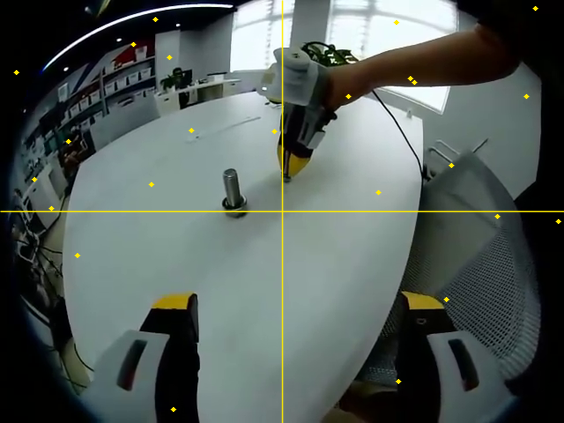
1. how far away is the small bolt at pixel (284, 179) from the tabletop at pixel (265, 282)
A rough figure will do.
19 cm
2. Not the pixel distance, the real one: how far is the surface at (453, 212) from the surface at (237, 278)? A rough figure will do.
35 cm
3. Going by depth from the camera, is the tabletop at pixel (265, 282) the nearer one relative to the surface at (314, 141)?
yes
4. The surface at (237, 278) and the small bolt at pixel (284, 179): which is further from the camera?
the small bolt at pixel (284, 179)
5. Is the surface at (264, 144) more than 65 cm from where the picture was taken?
no
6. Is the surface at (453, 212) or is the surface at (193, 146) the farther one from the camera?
the surface at (193, 146)
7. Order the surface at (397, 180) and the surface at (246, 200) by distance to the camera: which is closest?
the surface at (246, 200)
